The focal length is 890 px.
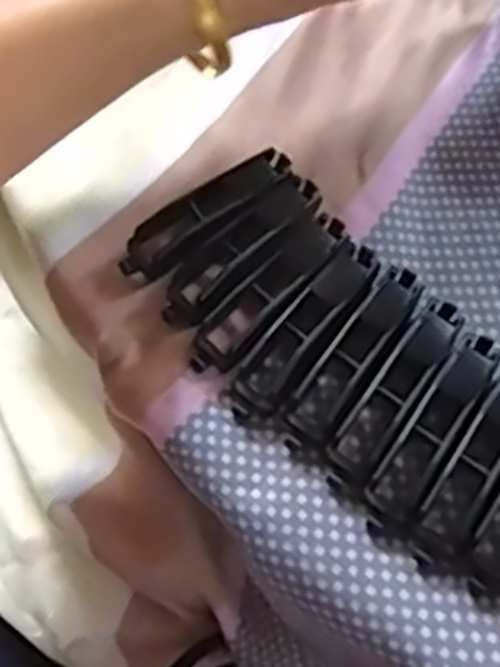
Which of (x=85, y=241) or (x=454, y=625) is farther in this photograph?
(x=85, y=241)

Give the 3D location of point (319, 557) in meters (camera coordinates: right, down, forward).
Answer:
(0.023, 0.072, 0.306)

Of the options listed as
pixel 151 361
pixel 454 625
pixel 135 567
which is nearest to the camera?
pixel 454 625

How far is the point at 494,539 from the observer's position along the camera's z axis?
30.6 centimetres

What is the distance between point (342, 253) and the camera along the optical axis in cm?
33.2

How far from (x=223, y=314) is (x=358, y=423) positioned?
6.3 cm

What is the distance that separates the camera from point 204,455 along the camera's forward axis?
32.0 cm

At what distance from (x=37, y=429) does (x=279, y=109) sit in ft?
0.595

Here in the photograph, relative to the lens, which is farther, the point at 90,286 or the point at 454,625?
the point at 90,286

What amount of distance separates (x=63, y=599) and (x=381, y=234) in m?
0.202

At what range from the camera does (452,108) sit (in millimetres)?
372

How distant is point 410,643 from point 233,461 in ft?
0.263

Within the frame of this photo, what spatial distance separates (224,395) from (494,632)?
116 mm

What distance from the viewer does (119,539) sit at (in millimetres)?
377

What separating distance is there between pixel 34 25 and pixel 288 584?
207 millimetres

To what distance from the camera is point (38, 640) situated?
403 mm

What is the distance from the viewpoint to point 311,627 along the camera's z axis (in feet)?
1.022

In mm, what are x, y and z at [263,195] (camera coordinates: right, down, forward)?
(5, -53, 338)

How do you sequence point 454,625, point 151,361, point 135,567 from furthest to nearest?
point 135,567
point 151,361
point 454,625

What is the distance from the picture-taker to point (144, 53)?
1.032ft

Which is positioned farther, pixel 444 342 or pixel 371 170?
pixel 371 170

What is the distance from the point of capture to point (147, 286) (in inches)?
13.52

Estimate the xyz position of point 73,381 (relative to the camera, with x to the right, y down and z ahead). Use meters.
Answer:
(-0.083, 0.021, 0.429)
